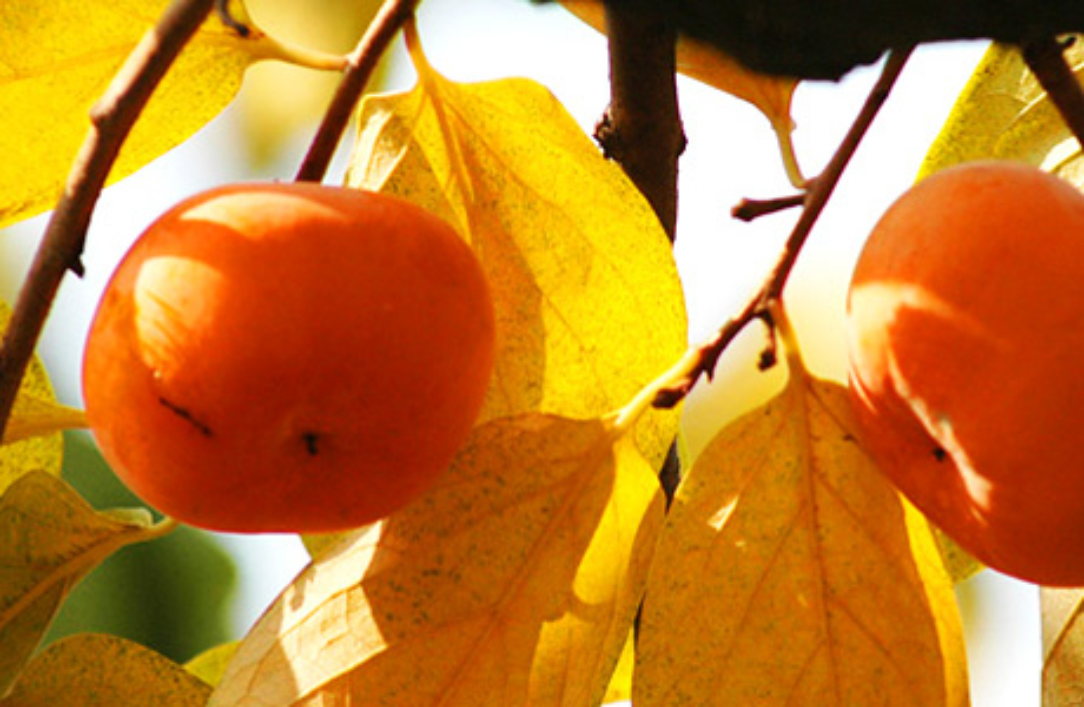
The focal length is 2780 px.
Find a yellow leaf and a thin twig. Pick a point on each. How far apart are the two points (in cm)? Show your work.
Yellow leaf: at (536, 239), depth ≈ 51.4 cm
Thin twig: at (792, 243), depth ≈ 46.8 cm
Difference in the image plane ≈ 4.3 cm
Depth difference = 51.4 - 46.8 = 4.6 cm
Total distance = √(difference in the image plane² + depth difference²) = √(4.3² + 4.6²) = 6.3 cm
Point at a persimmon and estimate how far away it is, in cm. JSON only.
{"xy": [286, 359], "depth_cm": 42.2}
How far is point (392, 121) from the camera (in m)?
0.52
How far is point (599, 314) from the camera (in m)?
0.51
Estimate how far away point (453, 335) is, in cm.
43.6
